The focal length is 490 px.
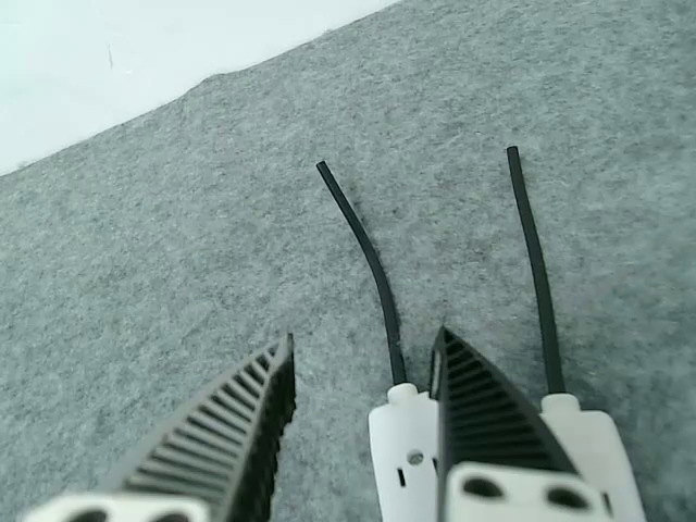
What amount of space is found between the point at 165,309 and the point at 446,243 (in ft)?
0.51

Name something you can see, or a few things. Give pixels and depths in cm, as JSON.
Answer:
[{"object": "white outlet socket", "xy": [593, 446], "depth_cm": 14.7}]

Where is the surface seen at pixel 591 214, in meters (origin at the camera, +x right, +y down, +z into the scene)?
(0.108, -0.021, 0.217)

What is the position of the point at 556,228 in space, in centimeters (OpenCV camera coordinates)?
(9.3, -1.5, 21.8)

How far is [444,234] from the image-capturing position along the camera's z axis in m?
0.24

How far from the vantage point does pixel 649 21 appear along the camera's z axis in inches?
11.14

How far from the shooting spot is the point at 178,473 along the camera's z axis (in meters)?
0.08

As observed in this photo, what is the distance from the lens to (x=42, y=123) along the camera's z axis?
421 millimetres

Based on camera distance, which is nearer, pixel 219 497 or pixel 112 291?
pixel 219 497

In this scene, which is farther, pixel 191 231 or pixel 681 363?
pixel 191 231

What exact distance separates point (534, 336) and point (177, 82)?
0.36m

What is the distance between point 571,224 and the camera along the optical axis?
21.7 centimetres

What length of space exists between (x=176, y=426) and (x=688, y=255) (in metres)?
0.20

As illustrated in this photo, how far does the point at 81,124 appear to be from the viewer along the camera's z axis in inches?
16.80

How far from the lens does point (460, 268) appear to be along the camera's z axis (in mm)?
223

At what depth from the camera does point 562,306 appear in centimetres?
19.6

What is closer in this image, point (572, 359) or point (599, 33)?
point (572, 359)

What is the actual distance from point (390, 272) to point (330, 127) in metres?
0.13
